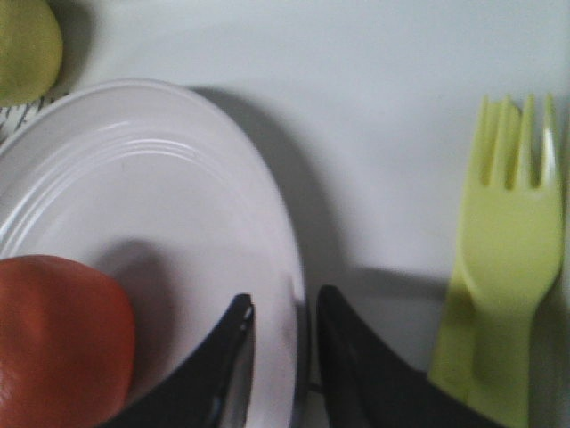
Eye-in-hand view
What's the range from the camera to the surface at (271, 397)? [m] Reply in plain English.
The range from the camera to the surface at (271, 397) is 0.135 m.
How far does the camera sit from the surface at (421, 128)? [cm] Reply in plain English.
Relative to the camera, the surface at (421, 128) sits at a depth of 14.5 cm.
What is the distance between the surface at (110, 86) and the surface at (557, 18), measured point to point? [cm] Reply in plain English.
The estimated distance from the surface at (557, 18) to the surface at (110, 86) is 16.3 cm.
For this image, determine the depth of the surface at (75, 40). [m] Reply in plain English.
The estimated depth of the surface at (75, 40) from the camera is 0.246 m.
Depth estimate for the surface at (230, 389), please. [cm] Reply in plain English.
In camera coordinates, the surface at (230, 389) has a depth of 8.0 cm.
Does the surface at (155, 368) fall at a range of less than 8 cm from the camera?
No.
